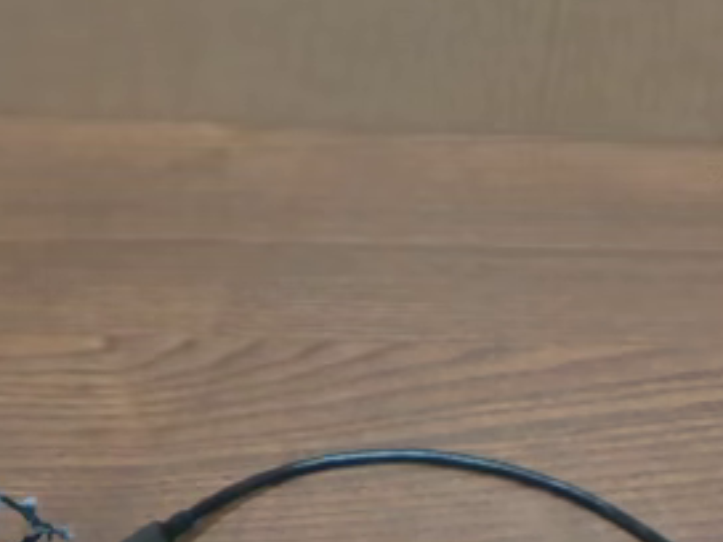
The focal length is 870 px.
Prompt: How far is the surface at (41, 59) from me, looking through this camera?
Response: 59.6 cm.

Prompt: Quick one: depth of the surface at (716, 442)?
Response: 35.5 cm.

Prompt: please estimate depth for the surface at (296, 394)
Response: 37.2 cm.

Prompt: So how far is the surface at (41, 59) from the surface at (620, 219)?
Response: 40.0 cm.

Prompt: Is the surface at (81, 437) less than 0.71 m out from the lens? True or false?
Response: True.

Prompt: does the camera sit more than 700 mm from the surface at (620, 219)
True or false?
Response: False.

